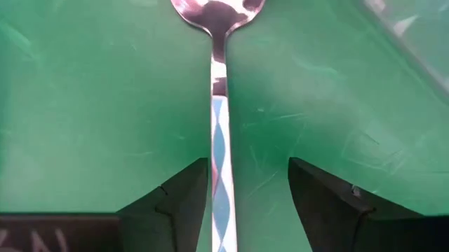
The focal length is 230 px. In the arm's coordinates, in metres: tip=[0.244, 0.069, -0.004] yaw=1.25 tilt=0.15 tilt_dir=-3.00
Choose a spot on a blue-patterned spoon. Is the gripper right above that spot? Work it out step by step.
Blue-patterned spoon: at (219, 140)
Where the gripper would land: (247, 163)
Error right in the image ≈ -0.013 m
Error up in the image ≈ 0.014 m
Image right, in the arm's axes = (cos(yaw), sin(yaw)) = (cos(1.25), sin(1.25)) = (0.315, 0.949)
Image up, in the arm's axes = (-sin(yaw), cos(yaw)) = (-0.949, 0.315)
Move = error right × image right + error up × image up = -0.013 × (0.315, 0.949) + 0.014 × (-0.949, 0.315) = (-0.017, -0.008) m
Goal = tip + move = (0.244, 0.069) + (-0.017, -0.008) = (0.227, 0.061) m
Length of the move = √((-0.017)² + (-0.008)²) = 0.019 m
Lined up (within 0.02 m)? 0.019 < 0.02, so yes
